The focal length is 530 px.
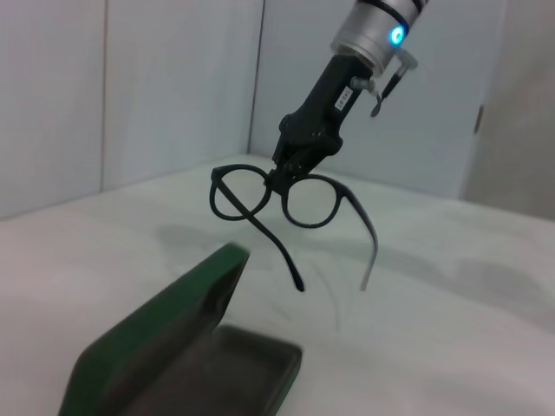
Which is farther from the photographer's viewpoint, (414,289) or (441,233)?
(441,233)

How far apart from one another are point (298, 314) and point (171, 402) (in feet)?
0.523

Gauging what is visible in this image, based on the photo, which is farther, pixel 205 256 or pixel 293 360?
pixel 205 256

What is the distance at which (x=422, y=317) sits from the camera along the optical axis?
1.526 feet

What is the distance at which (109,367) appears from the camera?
8.91 inches

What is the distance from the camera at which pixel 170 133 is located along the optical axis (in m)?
0.768

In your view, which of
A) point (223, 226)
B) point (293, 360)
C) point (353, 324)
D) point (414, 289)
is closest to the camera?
point (293, 360)

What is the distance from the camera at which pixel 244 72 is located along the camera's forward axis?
92.0 centimetres

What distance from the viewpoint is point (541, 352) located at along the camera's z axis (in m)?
0.433

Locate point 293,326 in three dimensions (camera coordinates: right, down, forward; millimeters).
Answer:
(18, 93, 424)

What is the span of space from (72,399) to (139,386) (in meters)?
0.046

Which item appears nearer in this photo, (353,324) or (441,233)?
(353,324)

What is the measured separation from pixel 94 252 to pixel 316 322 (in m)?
0.225

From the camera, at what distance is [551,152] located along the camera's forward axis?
2.756 ft

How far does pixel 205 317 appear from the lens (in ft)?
1.060

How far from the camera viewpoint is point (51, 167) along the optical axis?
1.919ft

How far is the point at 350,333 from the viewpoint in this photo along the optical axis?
425 mm

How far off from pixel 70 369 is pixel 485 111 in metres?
0.728

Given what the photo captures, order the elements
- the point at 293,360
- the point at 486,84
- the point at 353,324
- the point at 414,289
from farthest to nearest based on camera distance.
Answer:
the point at 486,84, the point at 414,289, the point at 353,324, the point at 293,360

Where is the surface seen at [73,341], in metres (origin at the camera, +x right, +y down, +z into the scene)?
(-0.137, 0.091, 0.369)

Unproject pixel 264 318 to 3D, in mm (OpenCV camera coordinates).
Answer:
(-6, 88, 430)

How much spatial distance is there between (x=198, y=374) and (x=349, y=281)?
0.733ft

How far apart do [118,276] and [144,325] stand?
0.232 meters
